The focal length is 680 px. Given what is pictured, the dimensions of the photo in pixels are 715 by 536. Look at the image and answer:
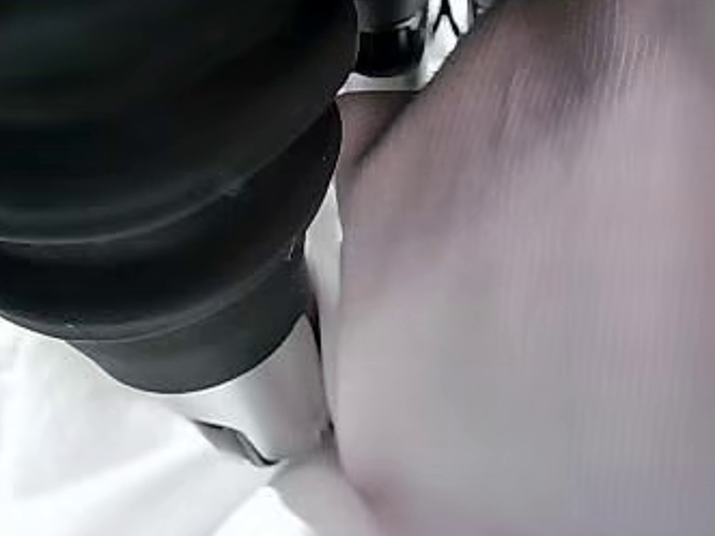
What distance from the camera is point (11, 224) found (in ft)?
0.185

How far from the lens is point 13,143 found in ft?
0.176

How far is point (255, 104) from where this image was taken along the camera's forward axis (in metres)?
0.060

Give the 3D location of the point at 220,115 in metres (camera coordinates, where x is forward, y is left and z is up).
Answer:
(0.058, 0.011, 0.012)

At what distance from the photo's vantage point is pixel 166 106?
5.5 cm

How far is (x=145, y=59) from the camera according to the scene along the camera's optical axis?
52 mm

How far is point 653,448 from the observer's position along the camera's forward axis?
80mm

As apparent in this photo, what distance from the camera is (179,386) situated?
0.082 meters

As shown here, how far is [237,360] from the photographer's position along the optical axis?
3.21 inches

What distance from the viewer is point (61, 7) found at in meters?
0.048

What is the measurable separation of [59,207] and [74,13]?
0.014m

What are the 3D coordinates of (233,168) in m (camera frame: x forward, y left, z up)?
(0.060, 0.010, 0.008)

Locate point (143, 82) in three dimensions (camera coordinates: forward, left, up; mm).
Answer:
(53, 15, 13)
